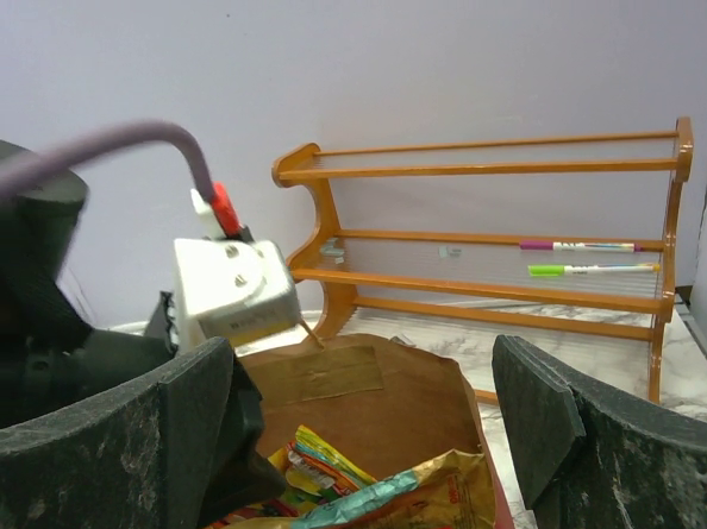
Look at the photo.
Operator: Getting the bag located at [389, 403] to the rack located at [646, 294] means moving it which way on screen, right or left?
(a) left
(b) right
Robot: (b) right
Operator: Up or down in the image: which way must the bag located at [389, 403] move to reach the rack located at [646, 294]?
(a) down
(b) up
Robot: (b) up
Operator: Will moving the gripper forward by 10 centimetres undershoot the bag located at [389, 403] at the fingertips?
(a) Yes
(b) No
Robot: (b) No
